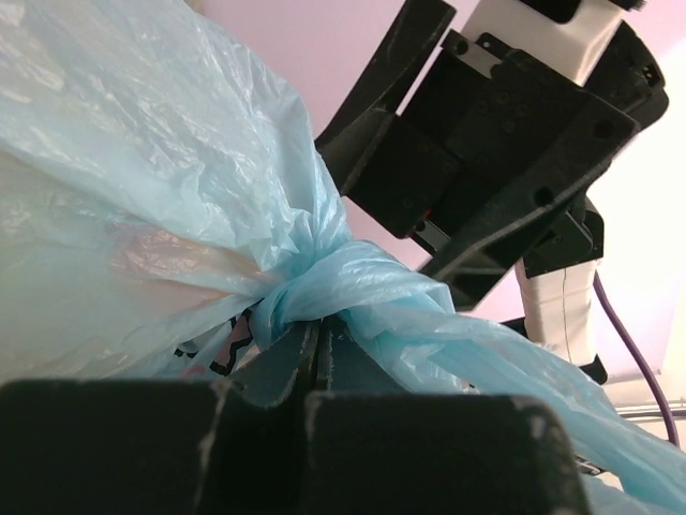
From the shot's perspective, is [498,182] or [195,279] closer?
[195,279]

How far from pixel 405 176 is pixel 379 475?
0.19m

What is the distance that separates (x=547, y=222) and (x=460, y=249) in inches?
1.80

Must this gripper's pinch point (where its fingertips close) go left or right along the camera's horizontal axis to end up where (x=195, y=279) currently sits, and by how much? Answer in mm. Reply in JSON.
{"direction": "left", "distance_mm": 27}

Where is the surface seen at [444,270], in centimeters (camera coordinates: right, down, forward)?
(3.7, 0.4, 15.2)

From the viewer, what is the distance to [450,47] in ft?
0.64

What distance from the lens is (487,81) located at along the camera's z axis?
0.19 meters

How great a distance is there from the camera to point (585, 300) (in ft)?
1.19

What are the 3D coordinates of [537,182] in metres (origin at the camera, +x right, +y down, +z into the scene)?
(0.075, -0.030, 0.160)

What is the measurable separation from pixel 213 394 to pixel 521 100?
0.18 meters

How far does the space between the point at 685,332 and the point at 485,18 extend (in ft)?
3.31

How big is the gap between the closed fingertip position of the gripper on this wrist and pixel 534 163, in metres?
0.10

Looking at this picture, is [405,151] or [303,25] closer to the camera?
[405,151]

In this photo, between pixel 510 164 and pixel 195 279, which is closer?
pixel 195 279

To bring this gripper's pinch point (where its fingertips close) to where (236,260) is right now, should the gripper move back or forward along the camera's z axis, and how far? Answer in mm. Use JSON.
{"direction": "back", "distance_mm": 52}

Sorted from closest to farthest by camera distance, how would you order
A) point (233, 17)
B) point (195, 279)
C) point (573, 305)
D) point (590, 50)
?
point (195, 279) → point (590, 50) → point (573, 305) → point (233, 17)

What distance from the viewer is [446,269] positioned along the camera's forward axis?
152 mm

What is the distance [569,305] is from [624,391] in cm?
80.4

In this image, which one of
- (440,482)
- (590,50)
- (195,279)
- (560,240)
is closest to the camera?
(440,482)

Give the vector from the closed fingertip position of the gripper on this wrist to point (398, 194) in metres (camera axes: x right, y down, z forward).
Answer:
(0.035, -0.051, 0.064)

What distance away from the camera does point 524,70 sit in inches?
6.90

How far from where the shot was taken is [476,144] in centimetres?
19.0

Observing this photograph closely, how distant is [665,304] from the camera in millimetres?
869

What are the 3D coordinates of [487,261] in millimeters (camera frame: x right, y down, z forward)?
(63, 0, 182)

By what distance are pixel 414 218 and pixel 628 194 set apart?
2.545ft

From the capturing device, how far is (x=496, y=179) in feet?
0.62

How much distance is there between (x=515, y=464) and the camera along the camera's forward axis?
0.03m
